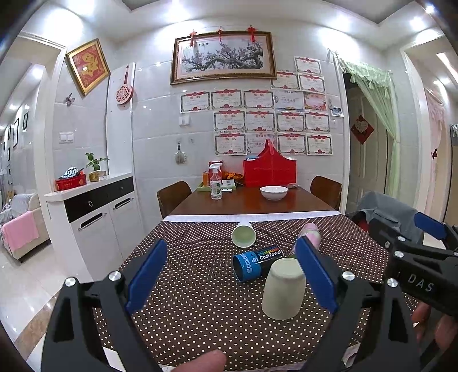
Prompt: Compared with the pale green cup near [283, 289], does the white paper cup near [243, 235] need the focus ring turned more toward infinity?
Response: Yes

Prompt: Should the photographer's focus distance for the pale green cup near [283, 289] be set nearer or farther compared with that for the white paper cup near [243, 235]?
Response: Nearer

